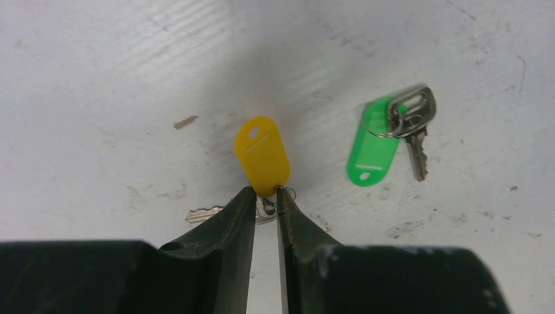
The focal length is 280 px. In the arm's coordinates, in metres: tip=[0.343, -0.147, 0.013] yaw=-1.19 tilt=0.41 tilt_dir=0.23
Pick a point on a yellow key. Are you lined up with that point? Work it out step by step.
Yellow key: pixel (260, 153)
Spot straight below the gripper: (266, 192)
Offset right in the picture ≈ -0.002 m
Offset up in the picture ≈ 0.030 m
Picture right, in the arm's axes = (cos(yaw), sin(yaw)) = (cos(-1.19), sin(-1.19)) = (0.372, -0.928)
Picture up, in the arm's axes = (-sin(yaw), cos(yaw)) = (0.928, 0.372)
Move = offset right · picture right + offset up · picture up = -0.002 · (0.372, -0.928) + 0.030 · (0.928, 0.372) = (0.027, 0.013) m
Goal = tip + move = (0.343, -0.147) + (0.027, 0.013) = (0.370, -0.134) m
Length of the move = √(0.027² + 0.013²) = 0.030 m
Lined up (within 0.02 m)? 0.030 ≥ 0.02, so no
